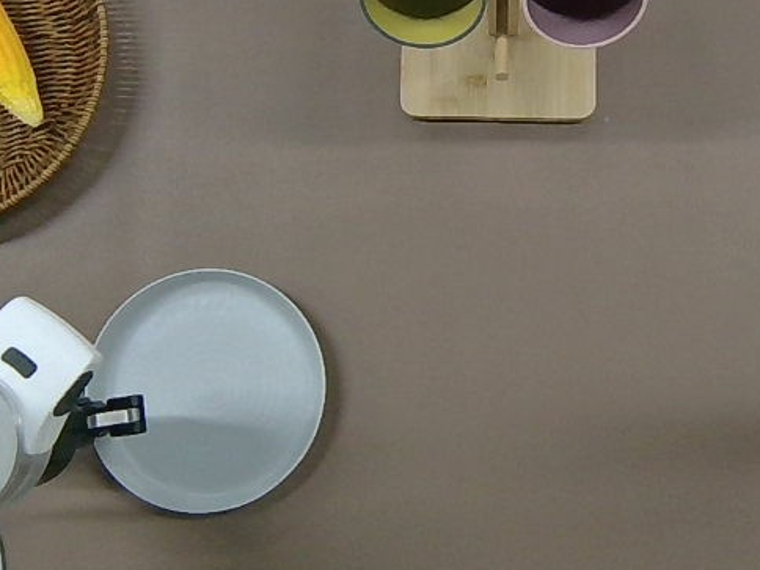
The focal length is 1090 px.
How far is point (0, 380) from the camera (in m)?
0.635
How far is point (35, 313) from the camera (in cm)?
65.3
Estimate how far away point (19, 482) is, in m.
0.637
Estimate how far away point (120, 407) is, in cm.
76.3
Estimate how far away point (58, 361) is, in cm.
64.5
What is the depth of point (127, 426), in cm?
75.5
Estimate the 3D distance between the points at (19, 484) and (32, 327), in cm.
9.1
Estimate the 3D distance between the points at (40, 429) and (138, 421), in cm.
12.2
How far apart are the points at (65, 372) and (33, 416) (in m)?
0.030
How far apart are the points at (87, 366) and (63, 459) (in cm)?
9.1
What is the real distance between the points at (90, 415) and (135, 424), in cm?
3.1
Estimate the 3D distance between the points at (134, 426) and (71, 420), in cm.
5.5
